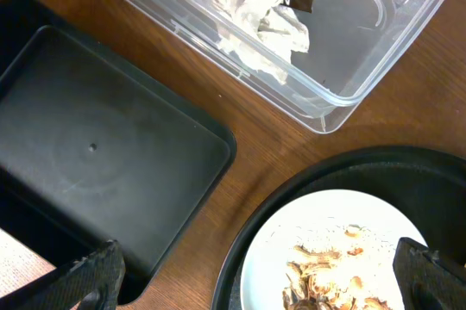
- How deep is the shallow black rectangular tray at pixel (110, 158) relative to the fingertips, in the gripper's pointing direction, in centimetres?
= 19.0
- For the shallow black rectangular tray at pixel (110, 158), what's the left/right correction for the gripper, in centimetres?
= 15.9 left
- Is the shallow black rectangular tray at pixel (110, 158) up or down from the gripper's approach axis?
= down
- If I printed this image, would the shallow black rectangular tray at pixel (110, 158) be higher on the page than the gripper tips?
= yes
